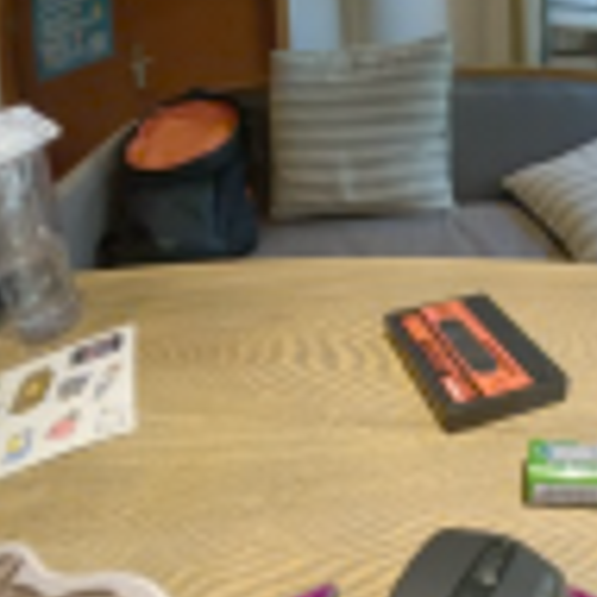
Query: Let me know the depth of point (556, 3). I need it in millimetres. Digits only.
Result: 1809
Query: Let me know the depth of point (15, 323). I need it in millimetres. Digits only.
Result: 500
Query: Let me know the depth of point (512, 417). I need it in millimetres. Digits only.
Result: 291
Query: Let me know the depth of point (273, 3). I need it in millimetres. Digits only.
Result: 2496
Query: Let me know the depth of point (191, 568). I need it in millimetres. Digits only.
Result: 241
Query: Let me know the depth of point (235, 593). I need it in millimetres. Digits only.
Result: 223
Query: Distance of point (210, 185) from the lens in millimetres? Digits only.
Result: 1204
